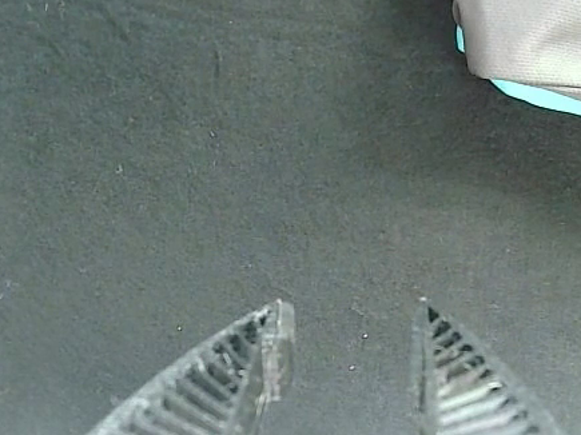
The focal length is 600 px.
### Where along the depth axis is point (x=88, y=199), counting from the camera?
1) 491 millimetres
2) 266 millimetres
2

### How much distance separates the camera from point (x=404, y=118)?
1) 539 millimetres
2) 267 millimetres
2

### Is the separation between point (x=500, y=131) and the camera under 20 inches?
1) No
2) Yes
2

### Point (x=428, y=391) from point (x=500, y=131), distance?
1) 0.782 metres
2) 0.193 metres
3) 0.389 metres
2

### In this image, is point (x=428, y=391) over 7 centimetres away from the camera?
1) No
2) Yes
2

